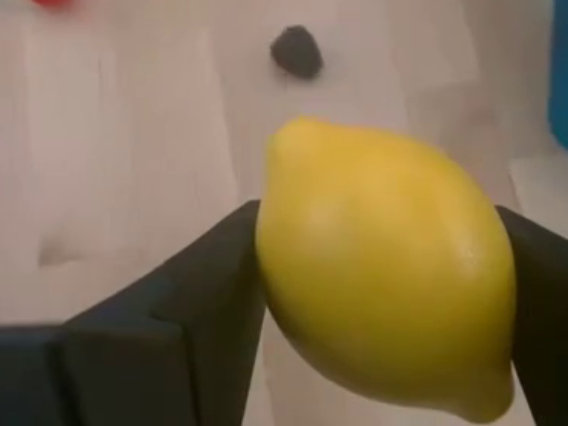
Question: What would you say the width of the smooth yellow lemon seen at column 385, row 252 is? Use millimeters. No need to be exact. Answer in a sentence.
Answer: It measures about 42mm.

